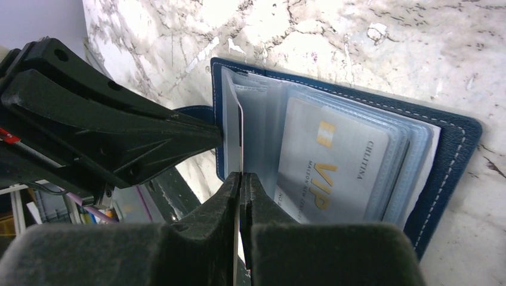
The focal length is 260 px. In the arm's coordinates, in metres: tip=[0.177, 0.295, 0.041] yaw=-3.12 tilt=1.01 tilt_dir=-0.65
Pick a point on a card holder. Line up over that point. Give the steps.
Card holder: at (460, 128)
Spot straight below the gripper: (269, 167)
Gap right in the image ~ 0.089 m
Gap up in the image ~ 0.042 m
Image right, in the arm's axes = (cos(yaw), sin(yaw)) = (cos(-3.12), sin(-3.12)) = (-1.000, -0.022)
Image up, in the arm's axes = (-sin(yaw), cos(yaw)) = (0.022, -1.000)
Move = gap right * image right + gap up * image up = 0.089 * (-1.000, -0.022) + 0.042 * (0.022, -1.000) = (-0.088, -0.044) m
Target = tip + move = (0.177, 0.295) + (-0.088, -0.044) = (0.089, 0.251) m
Length of the move = sqrt((-0.088)**2 + (-0.044)**2) = 0.098 m
Lined up already (within 0.02 m)? 0.098 >= 0.02, so no
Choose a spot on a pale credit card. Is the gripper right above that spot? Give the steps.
Pale credit card: at (334, 144)
Spot straight below the gripper: (269, 167)
Gap right in the image ~ 0.046 m
Gap up in the image ~ 0.027 m
Image right, in the arm's axes = (cos(yaw), sin(yaw)) = (cos(-3.12), sin(-3.12)) = (-1.000, -0.022)
Image up, in the arm's axes = (-sin(yaw), cos(yaw)) = (0.022, -1.000)
Move = gap right * image right + gap up * image up = 0.046 * (-1.000, -0.022) + 0.027 * (0.022, -1.000) = (-0.045, -0.028) m
Target = tip + move = (0.177, 0.295) + (-0.045, -0.028) = (0.132, 0.267) m
Length of the move = sqrt((-0.045)**2 + (-0.028)**2) = 0.053 m
Lined up (within 0.02 m)? 0.053 >= 0.02, so no
